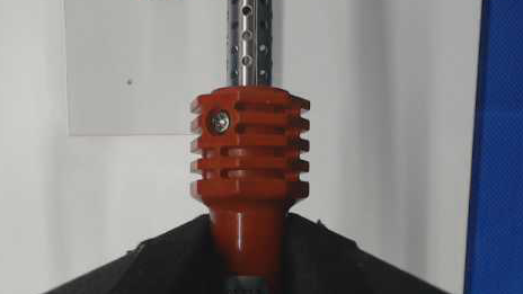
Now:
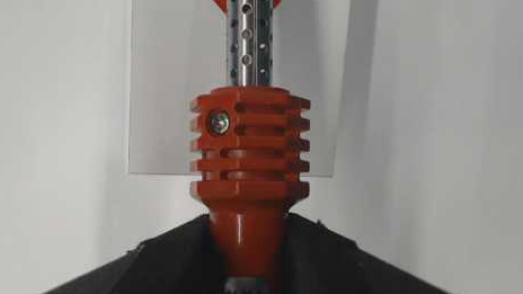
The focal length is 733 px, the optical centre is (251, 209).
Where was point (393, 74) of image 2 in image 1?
[304, 47]
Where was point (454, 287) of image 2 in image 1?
[377, 239]
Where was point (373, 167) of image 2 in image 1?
hidden
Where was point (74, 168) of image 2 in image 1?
[24, 139]
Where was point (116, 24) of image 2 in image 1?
[55, 10]
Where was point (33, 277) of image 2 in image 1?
out of view
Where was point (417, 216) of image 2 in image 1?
[337, 174]
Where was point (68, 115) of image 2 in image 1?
[16, 91]
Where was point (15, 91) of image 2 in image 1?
out of view
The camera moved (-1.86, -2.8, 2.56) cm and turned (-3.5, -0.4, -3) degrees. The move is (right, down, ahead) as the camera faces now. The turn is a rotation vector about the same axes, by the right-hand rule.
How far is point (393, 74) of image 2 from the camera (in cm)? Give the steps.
Same point in image 1: (304, 47)
Lens distortion: small
Corrected for the turn = (304, 47) rotated by (3.5, 0.4, 3) degrees = (320, 2)
Disparity in x = 320 - 393 = -73 px
Pixels from centre = 320 - 251 = 69 px
Depth = (focal length * move right - pixels from centre * move ahead) / disparity = (733 * (-1.86) - 69 * 2.56) / (-73) = (-1363.38 - 176.64) / (-73) = -1540.02 / (-73) = 21.1 cm
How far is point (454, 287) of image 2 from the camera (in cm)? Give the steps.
Same point in image 1: (377, 239)
Lens distortion: small
Corrected for the turn = (377, 239) rotated by (3.5, 0.4, 3) degrees = (382, 201)
Disparity in y = 201 - 287 = -86 px
Pixels from centre = 201 - 209 = -8 px
Depth = (focal length * move down - pixels from centre * move ahead) / disparity = (733 * (-2.8) - (-8) * 2.56) / (-86) = (-2052.4 - (-20.48)) / (-86) = -2031.92 / (-86) = 23.6 cm
